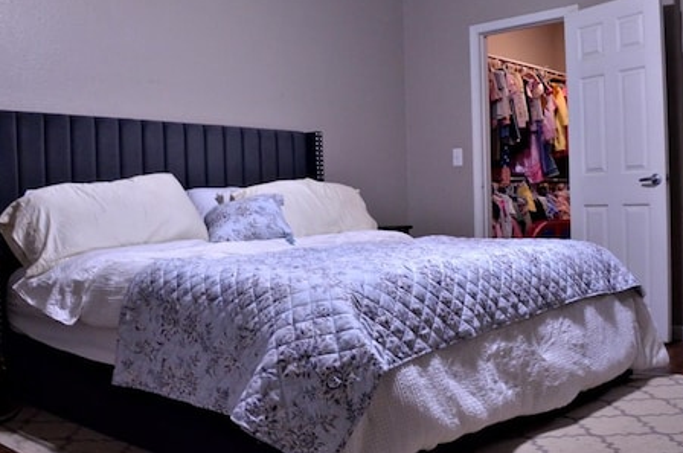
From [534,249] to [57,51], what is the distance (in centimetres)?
238

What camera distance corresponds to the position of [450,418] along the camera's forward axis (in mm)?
2045

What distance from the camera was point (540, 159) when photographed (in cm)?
579

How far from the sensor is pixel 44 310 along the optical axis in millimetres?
2692

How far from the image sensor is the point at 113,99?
3598 millimetres

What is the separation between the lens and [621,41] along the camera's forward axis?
398 cm

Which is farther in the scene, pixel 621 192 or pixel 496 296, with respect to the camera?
pixel 621 192

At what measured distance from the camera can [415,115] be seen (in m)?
5.24

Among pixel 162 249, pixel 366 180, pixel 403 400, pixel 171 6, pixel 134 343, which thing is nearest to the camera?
pixel 403 400

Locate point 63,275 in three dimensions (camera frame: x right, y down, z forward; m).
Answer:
(-1.03, 0.18, 2.69)

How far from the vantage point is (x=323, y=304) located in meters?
1.84

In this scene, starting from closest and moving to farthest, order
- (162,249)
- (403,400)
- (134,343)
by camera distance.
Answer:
(403,400) → (134,343) → (162,249)

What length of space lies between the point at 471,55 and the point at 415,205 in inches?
45.6

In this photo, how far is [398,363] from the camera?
1.90 meters

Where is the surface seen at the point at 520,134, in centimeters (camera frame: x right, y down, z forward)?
(145, -74, 568)

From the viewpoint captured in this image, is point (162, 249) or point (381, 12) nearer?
point (162, 249)

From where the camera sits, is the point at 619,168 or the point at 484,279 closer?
the point at 484,279

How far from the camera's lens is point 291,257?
2462mm

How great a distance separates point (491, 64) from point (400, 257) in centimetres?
352

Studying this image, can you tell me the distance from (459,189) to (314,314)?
11.1ft

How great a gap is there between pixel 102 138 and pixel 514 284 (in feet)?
6.96

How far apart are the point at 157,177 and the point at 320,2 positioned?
1.92 meters

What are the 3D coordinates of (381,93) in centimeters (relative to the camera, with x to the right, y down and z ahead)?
(29, -95, 509)
